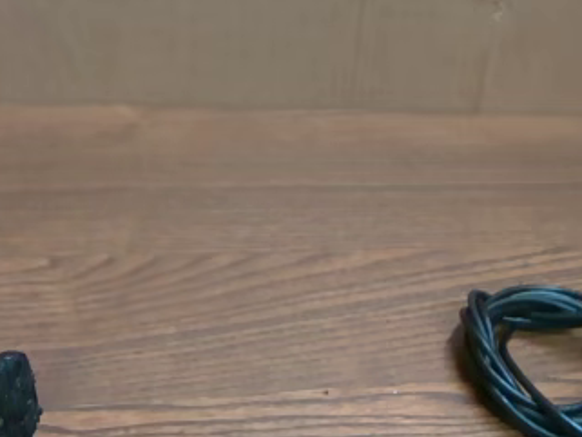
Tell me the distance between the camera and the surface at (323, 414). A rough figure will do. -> 301 millimeters
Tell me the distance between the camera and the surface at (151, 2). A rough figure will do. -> 550 millimeters
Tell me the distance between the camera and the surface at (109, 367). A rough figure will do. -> 320 millimeters
